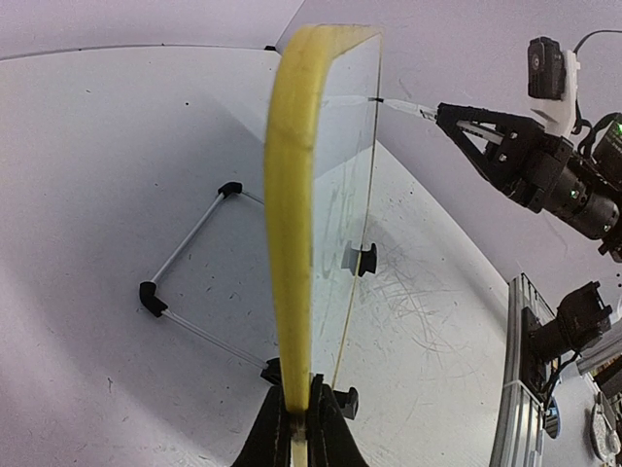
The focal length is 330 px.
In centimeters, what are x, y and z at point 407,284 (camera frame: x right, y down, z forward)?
(12.6, 6.8, 37.9)

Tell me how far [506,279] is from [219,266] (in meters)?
0.603

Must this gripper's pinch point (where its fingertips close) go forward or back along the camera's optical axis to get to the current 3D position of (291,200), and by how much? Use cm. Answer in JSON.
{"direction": "back", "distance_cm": 5.1}

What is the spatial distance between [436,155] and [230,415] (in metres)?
0.582

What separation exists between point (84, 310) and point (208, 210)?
14.3 centimetres

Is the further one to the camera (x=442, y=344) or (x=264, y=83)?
(x=264, y=83)

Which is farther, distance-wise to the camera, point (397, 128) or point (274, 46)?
point (274, 46)

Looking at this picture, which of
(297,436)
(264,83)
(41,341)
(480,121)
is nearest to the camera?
(297,436)

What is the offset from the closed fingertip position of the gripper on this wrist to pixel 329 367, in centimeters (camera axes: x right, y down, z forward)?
(2.1, 5.7, 14.8)

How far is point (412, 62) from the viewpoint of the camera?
22.38 inches

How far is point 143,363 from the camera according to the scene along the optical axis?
0.584 ft

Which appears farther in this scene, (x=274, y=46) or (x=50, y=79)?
(x=274, y=46)

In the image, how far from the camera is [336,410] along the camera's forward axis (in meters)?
0.076

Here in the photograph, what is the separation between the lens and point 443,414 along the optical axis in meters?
0.277

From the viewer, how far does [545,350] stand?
16.04 inches

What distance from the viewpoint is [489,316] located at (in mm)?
451

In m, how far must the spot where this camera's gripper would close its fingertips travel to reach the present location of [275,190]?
0.077

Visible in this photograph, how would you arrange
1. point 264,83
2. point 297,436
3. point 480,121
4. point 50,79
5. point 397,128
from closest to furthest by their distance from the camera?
1. point 297,436
2. point 480,121
3. point 50,79
4. point 264,83
5. point 397,128

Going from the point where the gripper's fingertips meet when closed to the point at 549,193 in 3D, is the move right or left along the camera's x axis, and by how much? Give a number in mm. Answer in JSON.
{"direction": "right", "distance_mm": 189}

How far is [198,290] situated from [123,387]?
0.092m

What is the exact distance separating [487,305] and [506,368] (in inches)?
4.39

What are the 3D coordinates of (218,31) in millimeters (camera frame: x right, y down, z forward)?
(-163, -376, 547)

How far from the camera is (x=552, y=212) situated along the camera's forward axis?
0.798ft

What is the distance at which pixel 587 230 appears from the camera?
0.232 meters

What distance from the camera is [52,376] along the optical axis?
0.458ft

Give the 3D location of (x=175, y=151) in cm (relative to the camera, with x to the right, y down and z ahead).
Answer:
(-12.8, -7.6, 31.0)

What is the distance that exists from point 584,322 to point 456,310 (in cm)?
21.4
